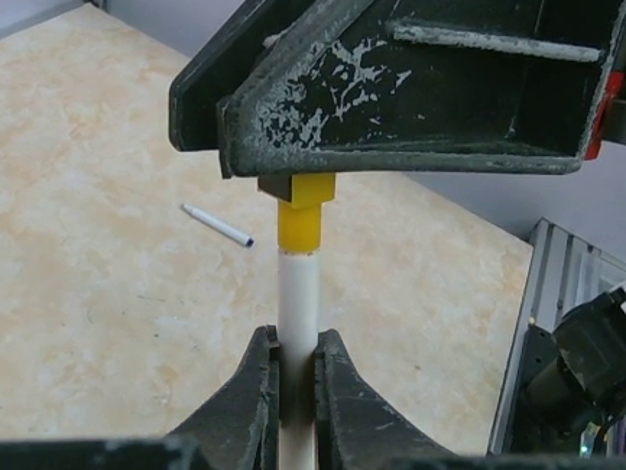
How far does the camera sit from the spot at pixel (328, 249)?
62.0 cm.

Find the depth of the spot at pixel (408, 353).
Depth: 55.3 cm.

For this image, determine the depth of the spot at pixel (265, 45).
The camera is 10.6 cm from the spot at pixel (265, 45).

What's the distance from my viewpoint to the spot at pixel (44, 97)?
I'd say 64.5 cm.

